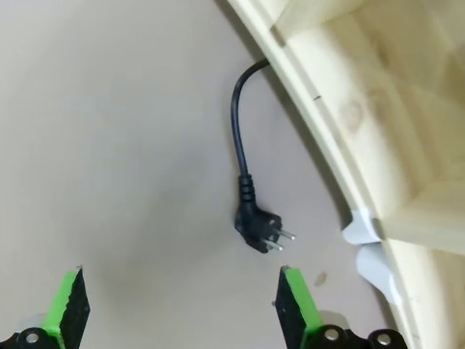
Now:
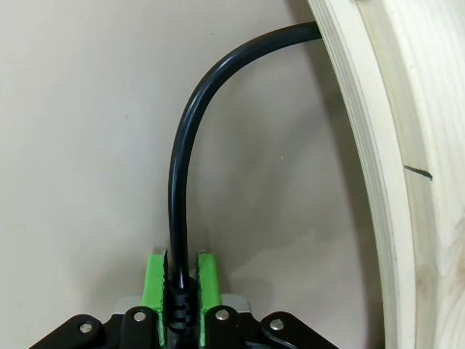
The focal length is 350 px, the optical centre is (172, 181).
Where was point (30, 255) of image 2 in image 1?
[145, 201]
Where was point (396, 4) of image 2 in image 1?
[294, 45]
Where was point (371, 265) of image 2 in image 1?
[323, 167]
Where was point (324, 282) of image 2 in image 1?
[302, 180]
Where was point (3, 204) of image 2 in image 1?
[125, 174]
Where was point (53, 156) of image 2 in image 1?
[155, 141]
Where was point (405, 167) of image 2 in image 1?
[313, 99]
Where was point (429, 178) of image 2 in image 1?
[321, 97]
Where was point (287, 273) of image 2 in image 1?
[282, 178]
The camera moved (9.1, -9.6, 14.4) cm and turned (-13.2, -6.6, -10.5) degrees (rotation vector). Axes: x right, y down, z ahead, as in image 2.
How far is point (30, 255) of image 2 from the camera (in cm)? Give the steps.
In image 1: (145, 201)
Lens distortion: too large to triangulate
Depth by eye ≈ 17.3 cm
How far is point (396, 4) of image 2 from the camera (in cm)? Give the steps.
In image 1: (294, 45)
Lens distortion: too large to triangulate
Depth by eye ≈ 7.1 cm
